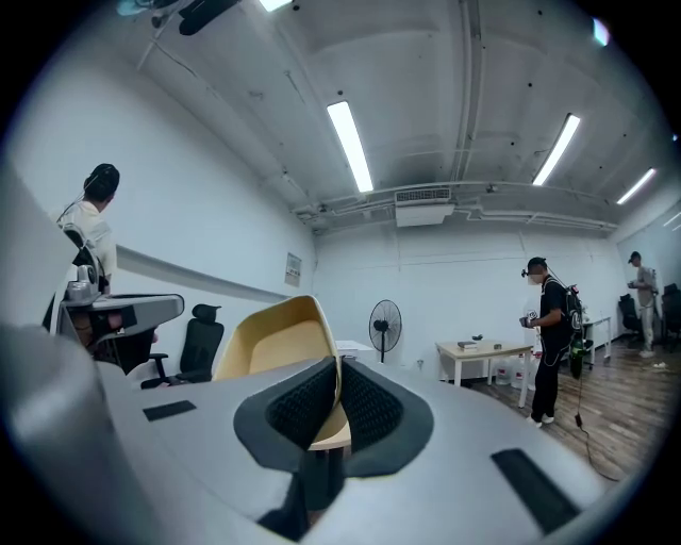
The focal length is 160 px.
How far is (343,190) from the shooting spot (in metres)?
2.615

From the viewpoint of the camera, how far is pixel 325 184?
8.198 feet

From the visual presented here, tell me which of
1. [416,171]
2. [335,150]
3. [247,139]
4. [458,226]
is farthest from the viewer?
[458,226]

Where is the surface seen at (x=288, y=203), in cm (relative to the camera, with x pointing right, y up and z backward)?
(-95.2, 127.6, -268.5)

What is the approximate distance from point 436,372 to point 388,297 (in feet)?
5.100

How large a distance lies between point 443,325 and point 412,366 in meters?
0.881

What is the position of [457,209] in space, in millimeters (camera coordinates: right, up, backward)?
(1927, 1091, -2233)

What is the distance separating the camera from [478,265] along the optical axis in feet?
7.876

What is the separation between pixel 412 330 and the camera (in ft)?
8.368

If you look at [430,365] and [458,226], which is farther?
[458,226]

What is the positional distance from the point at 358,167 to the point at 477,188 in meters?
2.300

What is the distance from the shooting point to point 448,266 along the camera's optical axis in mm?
2594

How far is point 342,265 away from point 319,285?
24.81 inches

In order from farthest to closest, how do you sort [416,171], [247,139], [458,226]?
1. [458,226]
2. [416,171]
3. [247,139]

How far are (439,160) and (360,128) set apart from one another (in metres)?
1.323

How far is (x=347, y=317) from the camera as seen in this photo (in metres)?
2.969

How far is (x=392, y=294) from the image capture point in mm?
2822

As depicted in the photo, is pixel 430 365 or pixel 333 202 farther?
pixel 333 202

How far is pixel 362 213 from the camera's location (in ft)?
10.649

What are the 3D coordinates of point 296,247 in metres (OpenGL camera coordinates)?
(-0.840, 0.500, -2.890)

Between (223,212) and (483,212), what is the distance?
12.323 feet

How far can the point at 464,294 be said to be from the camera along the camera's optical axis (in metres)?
2.397

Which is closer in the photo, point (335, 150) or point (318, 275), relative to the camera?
point (335, 150)
